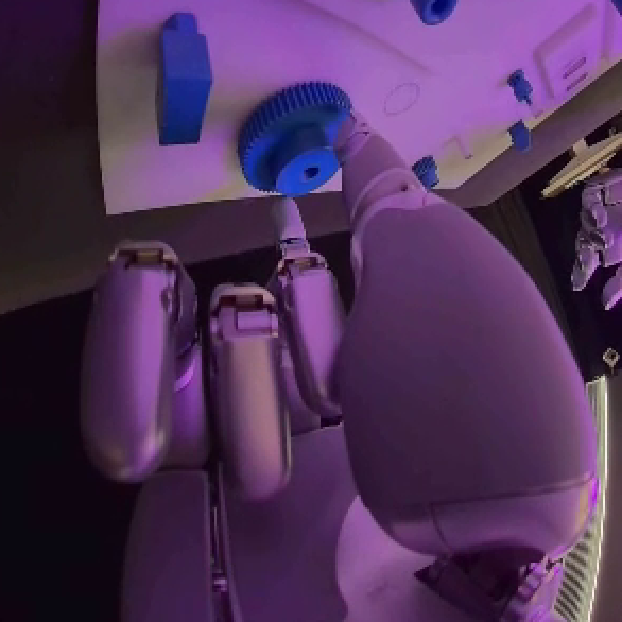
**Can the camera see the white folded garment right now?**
no

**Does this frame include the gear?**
yes

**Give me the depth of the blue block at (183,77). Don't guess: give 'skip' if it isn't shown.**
58mm

